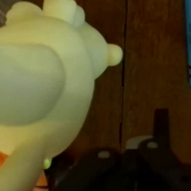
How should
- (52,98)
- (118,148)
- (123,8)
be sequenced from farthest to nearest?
1. (118,148)
2. (123,8)
3. (52,98)

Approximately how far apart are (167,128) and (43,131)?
5.3 cm

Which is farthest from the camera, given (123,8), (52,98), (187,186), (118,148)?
(118,148)

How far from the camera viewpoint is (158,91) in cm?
21.4

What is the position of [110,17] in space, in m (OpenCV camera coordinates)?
(0.009, -0.048, 0.194)

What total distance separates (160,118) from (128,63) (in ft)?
0.221

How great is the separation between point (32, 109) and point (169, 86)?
120 mm

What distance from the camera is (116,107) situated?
222mm

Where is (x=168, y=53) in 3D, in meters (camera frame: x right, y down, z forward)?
(0.048, -0.028, 0.201)

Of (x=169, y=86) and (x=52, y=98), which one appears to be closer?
(x=52, y=98)

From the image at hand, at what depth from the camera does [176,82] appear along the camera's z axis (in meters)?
0.210

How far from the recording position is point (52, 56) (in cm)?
11.7

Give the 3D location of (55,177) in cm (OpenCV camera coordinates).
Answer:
(-2.8, 6.0, 24.0)

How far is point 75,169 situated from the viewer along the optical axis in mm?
113

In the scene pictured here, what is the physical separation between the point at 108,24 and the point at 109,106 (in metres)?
0.058

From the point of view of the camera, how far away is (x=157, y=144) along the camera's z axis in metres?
0.123

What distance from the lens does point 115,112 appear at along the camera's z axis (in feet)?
0.735

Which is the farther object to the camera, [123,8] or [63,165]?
[63,165]

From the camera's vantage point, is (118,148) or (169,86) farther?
(118,148)

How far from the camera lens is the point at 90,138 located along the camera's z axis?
9.28 inches

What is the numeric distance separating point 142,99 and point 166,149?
0.328ft

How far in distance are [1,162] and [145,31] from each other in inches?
4.71

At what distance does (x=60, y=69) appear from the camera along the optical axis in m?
0.119
